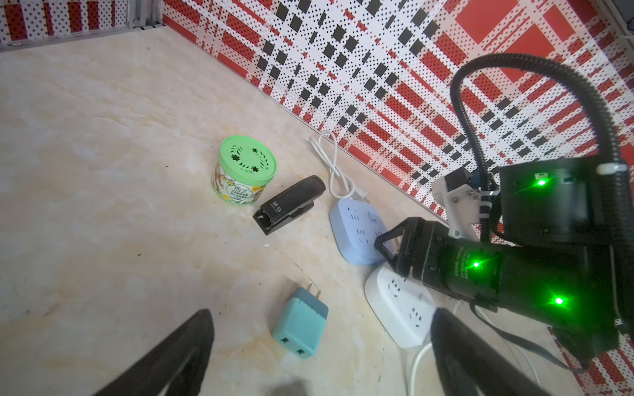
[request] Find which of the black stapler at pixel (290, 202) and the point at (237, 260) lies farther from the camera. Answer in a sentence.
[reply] As for the black stapler at pixel (290, 202) and the point at (237, 260), the farther away is the black stapler at pixel (290, 202).
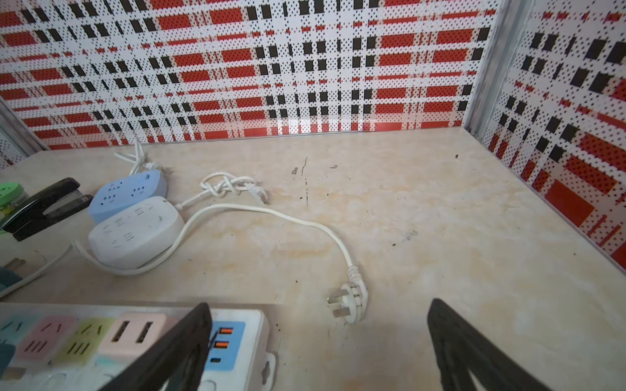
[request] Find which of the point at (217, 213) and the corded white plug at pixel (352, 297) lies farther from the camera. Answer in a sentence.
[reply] As for the point at (217, 213) and the corded white plug at pixel (352, 297), the farther away is the point at (217, 213).
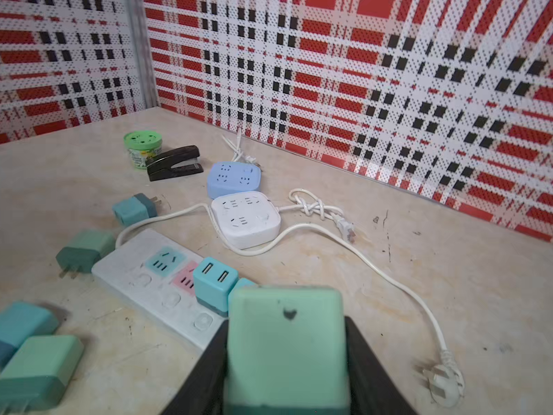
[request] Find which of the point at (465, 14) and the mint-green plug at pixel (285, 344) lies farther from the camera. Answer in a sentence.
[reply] As for the point at (465, 14) and the mint-green plug at pixel (285, 344), the farther away is the point at (465, 14).
